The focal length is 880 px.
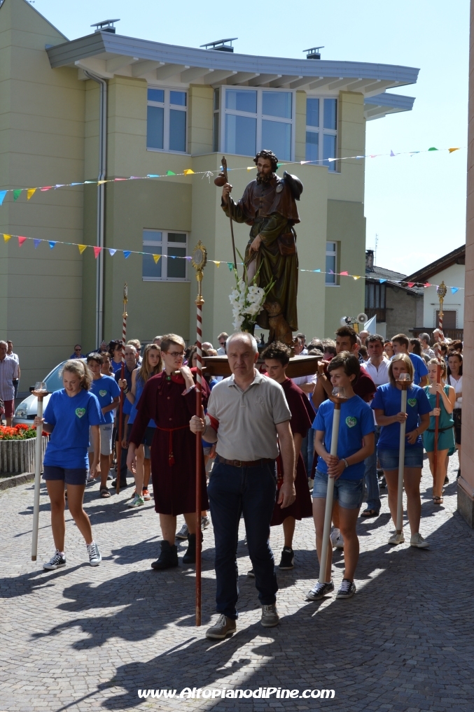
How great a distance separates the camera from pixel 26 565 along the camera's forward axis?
310 inches

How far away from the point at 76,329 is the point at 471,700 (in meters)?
19.8

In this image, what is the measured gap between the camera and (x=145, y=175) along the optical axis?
73.3 feet

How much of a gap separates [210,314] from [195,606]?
53.8 ft

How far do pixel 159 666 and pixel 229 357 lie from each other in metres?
2.03

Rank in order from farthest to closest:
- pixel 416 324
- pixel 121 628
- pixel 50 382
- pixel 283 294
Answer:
pixel 416 324 > pixel 50 382 > pixel 283 294 > pixel 121 628

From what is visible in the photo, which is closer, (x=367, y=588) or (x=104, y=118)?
(x=367, y=588)

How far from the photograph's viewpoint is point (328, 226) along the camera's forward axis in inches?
1007

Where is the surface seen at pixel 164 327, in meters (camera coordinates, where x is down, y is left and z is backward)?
(-0.75, 1.92, -23.28)

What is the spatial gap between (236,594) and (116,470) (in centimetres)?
594

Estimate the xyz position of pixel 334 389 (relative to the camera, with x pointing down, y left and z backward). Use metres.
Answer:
(0.25, -0.74, -6.65)

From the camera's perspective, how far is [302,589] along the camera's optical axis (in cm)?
708

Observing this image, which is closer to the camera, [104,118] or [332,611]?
[332,611]

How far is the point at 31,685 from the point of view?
204 inches

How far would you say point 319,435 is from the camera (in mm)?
6930

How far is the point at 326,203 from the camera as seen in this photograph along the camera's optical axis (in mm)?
24359

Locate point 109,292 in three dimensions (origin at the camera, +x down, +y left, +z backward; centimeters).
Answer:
(-162, 326, -2244)

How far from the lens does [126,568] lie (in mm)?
7773

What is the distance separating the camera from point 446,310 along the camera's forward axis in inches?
1510

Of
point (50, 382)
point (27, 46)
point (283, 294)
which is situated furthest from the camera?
point (27, 46)

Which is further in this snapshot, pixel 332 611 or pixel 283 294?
pixel 283 294

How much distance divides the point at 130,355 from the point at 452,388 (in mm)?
4409

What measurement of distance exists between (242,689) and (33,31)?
20627 millimetres
